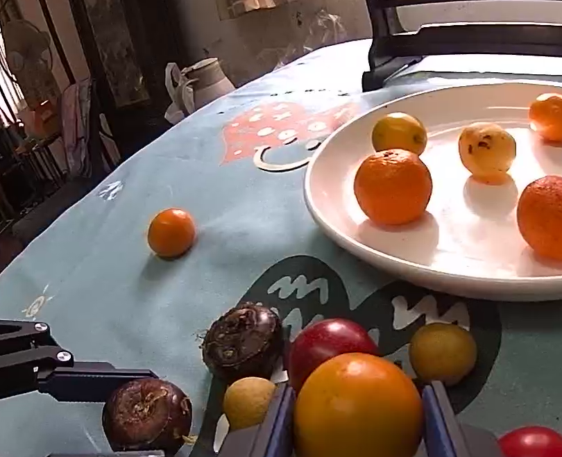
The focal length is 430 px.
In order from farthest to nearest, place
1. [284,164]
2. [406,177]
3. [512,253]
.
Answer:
[284,164], [406,177], [512,253]

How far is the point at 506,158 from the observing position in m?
0.240

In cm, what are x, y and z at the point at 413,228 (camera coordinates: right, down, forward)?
(7.5, -0.1, 23.5)

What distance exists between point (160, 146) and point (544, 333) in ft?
1.551

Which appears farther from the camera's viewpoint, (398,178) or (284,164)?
(284,164)

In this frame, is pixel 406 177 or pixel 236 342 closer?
pixel 236 342

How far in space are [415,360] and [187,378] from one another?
12.1 centimetres

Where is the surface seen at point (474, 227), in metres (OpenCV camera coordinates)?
(0.106, -0.002, 0.219)

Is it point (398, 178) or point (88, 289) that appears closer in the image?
point (398, 178)

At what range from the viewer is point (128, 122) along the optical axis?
5.998 ft

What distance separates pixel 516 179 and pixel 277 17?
4.200 ft

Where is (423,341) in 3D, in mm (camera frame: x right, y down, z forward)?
(55, 44, 155)

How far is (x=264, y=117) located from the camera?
478 millimetres

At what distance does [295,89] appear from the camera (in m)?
0.557

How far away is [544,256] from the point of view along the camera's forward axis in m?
0.181

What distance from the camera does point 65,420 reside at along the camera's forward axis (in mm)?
216

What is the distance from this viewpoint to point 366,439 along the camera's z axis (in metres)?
0.095

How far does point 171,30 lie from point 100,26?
0.380 meters

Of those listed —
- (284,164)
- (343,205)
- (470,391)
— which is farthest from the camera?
(284,164)

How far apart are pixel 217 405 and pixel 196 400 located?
0.014 m

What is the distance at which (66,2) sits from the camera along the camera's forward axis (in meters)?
1.648

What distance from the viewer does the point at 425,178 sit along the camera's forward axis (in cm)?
22.7

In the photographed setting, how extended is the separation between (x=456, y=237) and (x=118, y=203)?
0.347 metres
